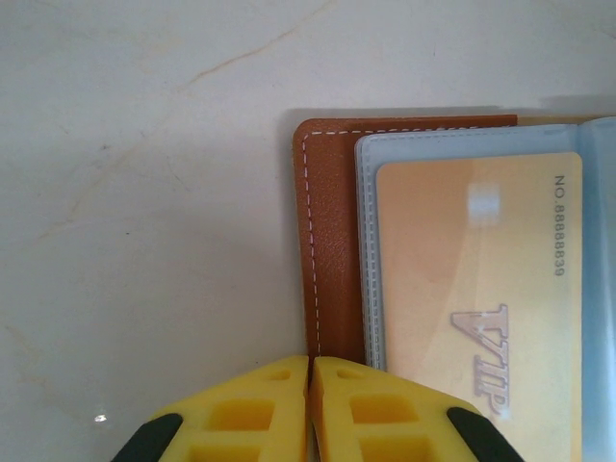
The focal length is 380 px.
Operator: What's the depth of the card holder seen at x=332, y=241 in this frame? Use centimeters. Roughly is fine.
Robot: Around 8 centimeters
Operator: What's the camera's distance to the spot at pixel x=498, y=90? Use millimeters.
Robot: Around 91 millimeters
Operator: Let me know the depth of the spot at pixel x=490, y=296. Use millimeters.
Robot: Around 87 millimeters
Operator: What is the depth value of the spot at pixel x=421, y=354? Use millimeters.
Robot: Around 85 millimeters
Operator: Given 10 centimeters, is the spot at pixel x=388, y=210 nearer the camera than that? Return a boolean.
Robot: True
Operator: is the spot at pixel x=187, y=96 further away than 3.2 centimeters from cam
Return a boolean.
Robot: True
